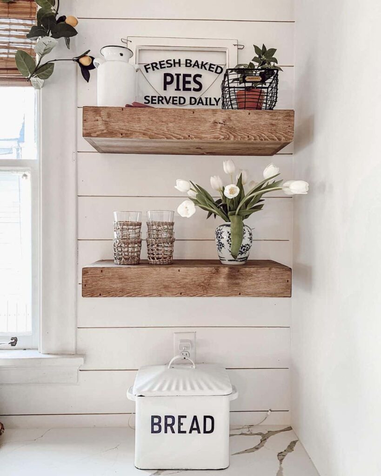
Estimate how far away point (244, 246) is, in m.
1.069
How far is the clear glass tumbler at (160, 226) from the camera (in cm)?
106.7
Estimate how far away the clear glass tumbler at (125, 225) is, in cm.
106.3
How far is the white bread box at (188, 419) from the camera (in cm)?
101.3
